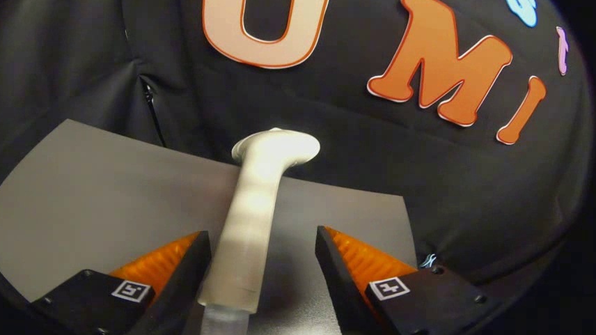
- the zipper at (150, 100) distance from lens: 64.3 cm
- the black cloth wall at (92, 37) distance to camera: 30.6 cm
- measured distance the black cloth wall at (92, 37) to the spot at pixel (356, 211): 73.1 cm
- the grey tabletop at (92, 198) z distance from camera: 16.4 cm
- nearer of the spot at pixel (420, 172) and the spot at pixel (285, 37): the spot at pixel (285, 37)
